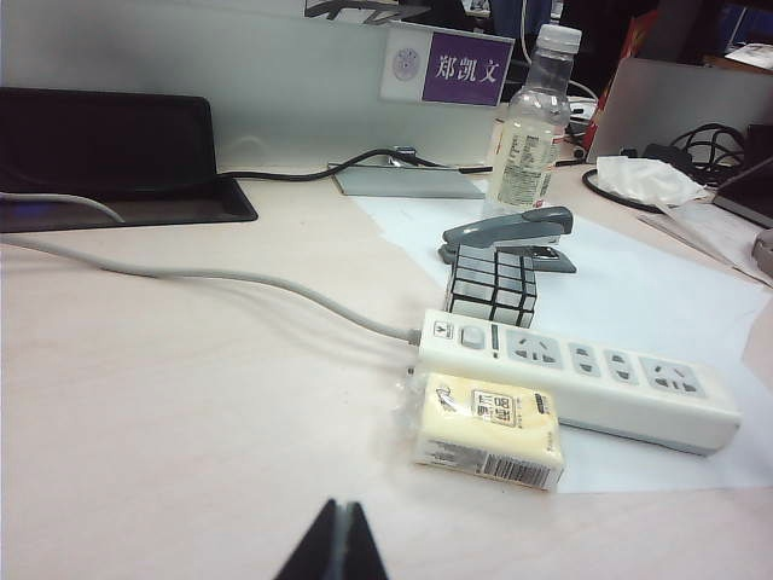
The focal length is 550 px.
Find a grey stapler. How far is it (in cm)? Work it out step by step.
Position in the image: (524, 235)
Edge pixels: (443, 239), (557, 239)
Apparent span = 557 - 443 = 114 px
True span ≈ 11.0 cm
Depth = focal length · true span / apparent span = 550 · 11.0 / 114 = 53.1 cm
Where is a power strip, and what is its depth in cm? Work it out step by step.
Position in the image: (672, 404)
Edge pixels: (421, 347), (739, 418)
Apparent span = √((739 - 421)² + (418 - 347)²) = 326 px
True span ≈ 19.0 cm
Depth = focal length · true span / apparent span = 550 · 19.0 / 326 = 32.1 cm
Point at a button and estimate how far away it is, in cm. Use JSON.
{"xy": [474, 338], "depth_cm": 34.9}
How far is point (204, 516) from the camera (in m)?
0.253
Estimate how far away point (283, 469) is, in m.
0.283
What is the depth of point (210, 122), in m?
0.586
